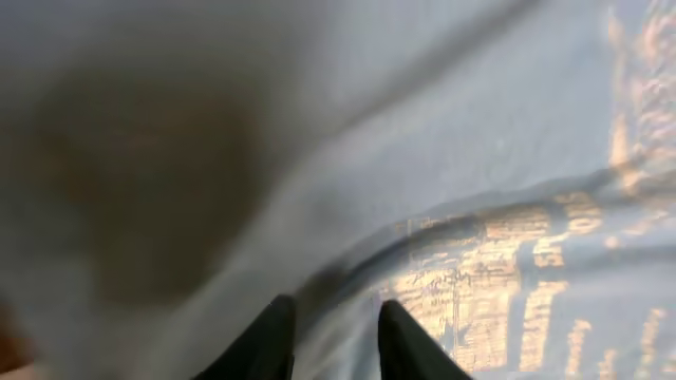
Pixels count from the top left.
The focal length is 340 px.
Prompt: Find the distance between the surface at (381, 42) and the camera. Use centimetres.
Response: 10.0 centimetres or so.

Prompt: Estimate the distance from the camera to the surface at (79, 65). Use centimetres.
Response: I'd estimate 8.8 centimetres.

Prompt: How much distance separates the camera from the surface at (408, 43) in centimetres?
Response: 10.2 centimetres from the camera.

